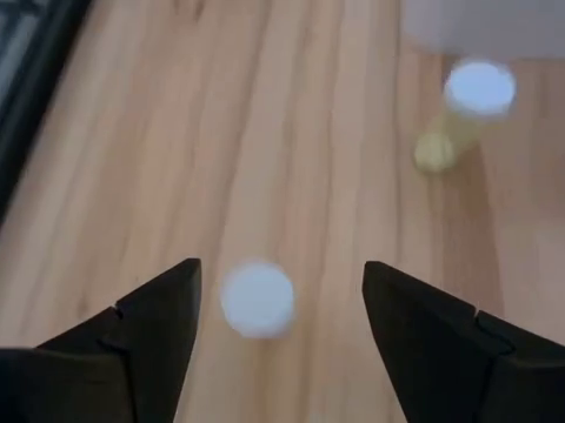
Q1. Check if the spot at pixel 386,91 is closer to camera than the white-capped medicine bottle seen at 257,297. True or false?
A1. False.

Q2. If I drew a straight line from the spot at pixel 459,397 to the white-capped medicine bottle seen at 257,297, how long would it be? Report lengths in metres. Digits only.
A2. 0.078

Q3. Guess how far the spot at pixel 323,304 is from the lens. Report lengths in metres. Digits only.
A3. 0.191

